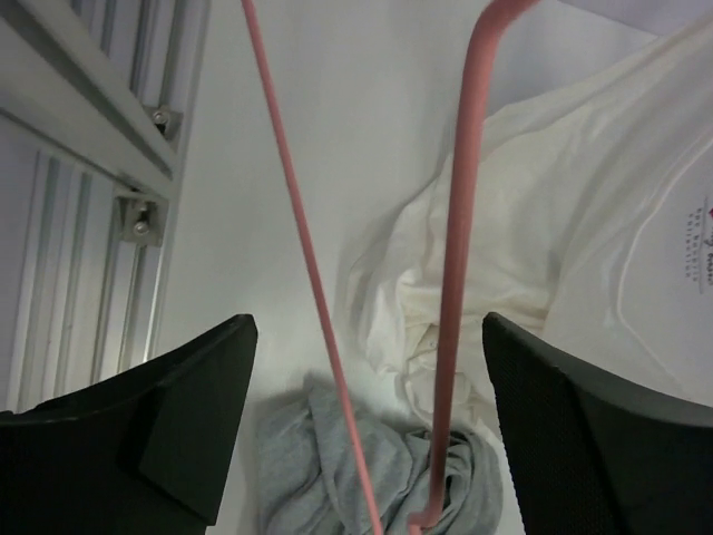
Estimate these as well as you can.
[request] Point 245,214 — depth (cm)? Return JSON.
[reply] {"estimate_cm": 43.8}
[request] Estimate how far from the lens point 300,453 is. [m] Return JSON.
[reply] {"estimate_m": 0.420}
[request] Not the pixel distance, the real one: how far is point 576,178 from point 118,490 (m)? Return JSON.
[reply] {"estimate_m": 0.443}
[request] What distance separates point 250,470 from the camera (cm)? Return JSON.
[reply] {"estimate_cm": 44.7}
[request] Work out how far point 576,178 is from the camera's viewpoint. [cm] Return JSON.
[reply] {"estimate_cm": 41.7}
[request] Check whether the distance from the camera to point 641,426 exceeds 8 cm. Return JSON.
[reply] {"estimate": false}
